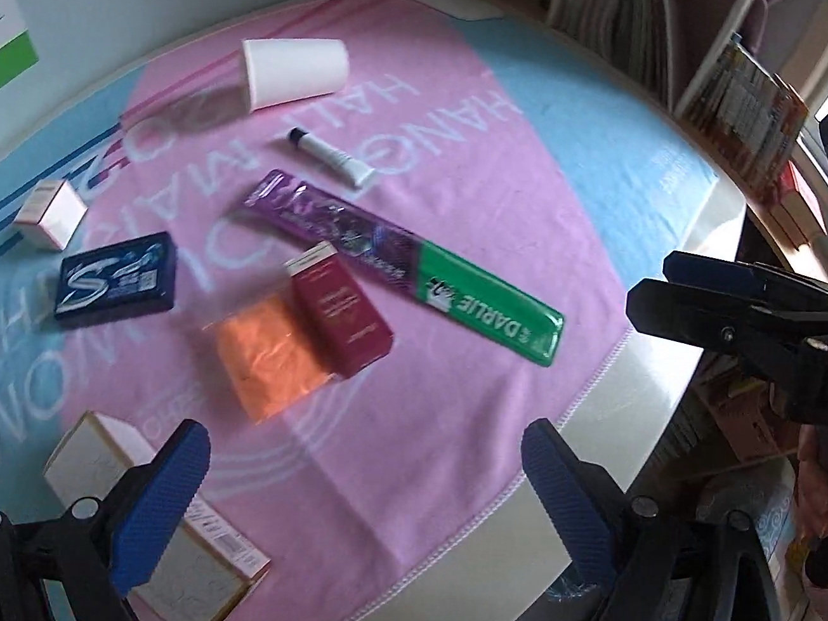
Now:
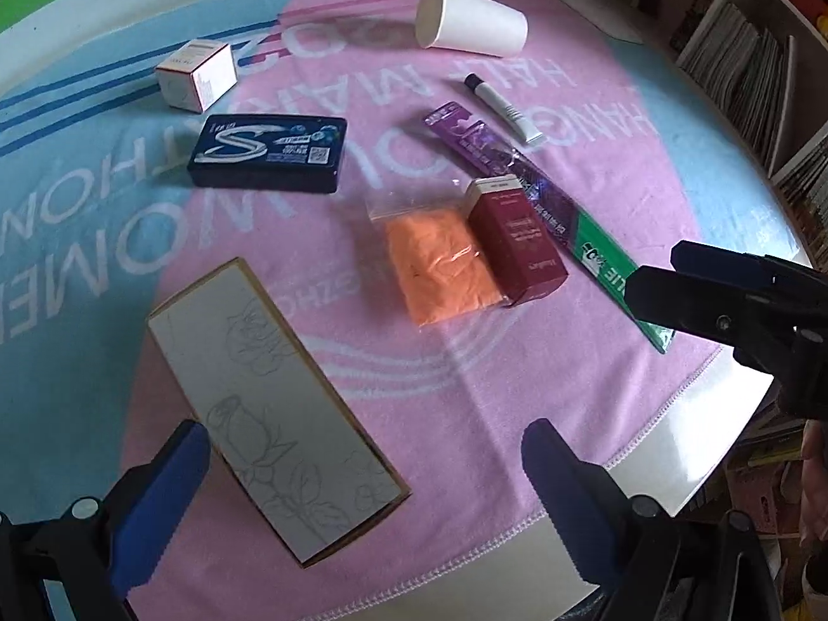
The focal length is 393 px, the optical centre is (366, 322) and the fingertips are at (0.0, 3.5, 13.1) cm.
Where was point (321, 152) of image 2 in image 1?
[149, 276]
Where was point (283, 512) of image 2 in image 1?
[165, 607]
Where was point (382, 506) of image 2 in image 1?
[232, 595]
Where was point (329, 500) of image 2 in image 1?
[192, 595]
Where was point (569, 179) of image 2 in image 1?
[409, 211]
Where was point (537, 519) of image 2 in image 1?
[424, 570]
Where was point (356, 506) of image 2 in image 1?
[212, 597]
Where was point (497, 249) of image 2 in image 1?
[318, 327]
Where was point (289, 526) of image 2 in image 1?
[172, 617]
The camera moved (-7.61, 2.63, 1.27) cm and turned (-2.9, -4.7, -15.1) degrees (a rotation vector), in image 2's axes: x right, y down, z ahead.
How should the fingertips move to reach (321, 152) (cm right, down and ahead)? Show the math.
In image 1: (149, 276)
Lens distortion: too large to triangulate
Depth ≈ 20.8 cm
Right of the camera ≈ -2.5 cm
Down from the camera ≈ -9.7 cm
Offset = (right, down, depth) - fingertips = (-2.5, -9.7, 20.8) - (0.0, 3.5, 13.1) = (-2.5, -13.2, 7.7) cm
Would closing now pinch that exact spot? no
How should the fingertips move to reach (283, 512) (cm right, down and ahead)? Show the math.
In image 1: (165, 607)
Lens distortion: too large to triangulate
Depth ≈ 11.9 cm
Right of the camera ≈ -2.8 cm
Down from the camera ≈ 6.4 cm
Offset = (right, down, depth) - fingertips = (-2.8, 6.4, 11.9) - (0.0, 3.5, 13.1) = (-2.8, 2.9, -1.2) cm
Would closing now pinch that exact spot? no
